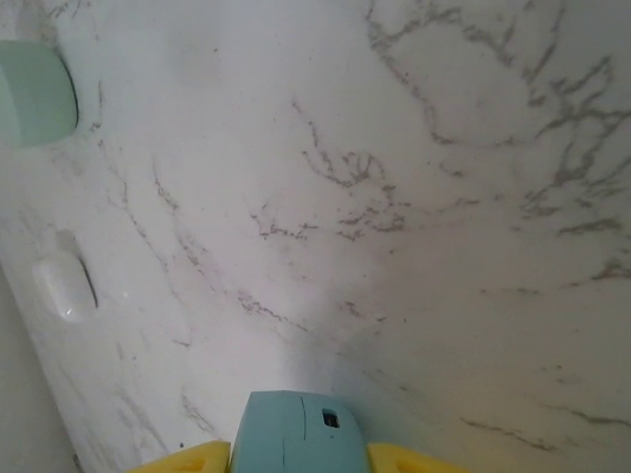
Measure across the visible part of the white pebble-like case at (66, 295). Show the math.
Actual span ≈ 4.1 cm
Endpoints: (51, 255), (76, 322)
Span in pixels = √((76 − 51)² + (322 − 255)²) = 72 px
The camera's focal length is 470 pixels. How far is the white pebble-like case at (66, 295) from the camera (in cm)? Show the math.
Depth = focal length × actual span ÷ span in pixels = 470 × 4.1 ÷ 72 = 26.8 cm
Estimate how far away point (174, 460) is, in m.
0.08
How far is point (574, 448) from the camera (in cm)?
7.1
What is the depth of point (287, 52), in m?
0.09
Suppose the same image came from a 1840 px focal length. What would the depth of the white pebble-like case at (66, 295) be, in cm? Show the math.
Depth = focal length × actual span ÷ span in pixels = 1840 × 4.1 ÷ 72 = 104.8 cm
